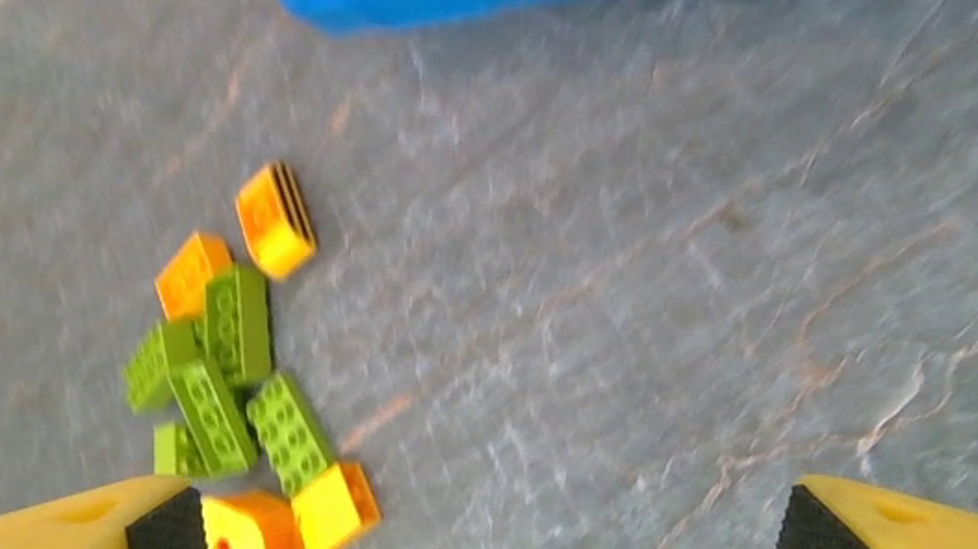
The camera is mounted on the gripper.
Query: Would the gripper still be short of the loose bricks after advancing 10 cm in the direction it points?
Result: Yes.
Query: Forward distance along the approach axis, fingertips to the single orange brick (centimetres)? Just the number.
Result: 29.5
Query: How far does the loose bricks sit to either side of the jaws (centimetres)? Just the number. Positive means left.
Result: 14.4
Query: how far sideways is the single orange brick from the tool tip
(Unit: centimetres) Just the number. Positive means left.
Result: 11.6
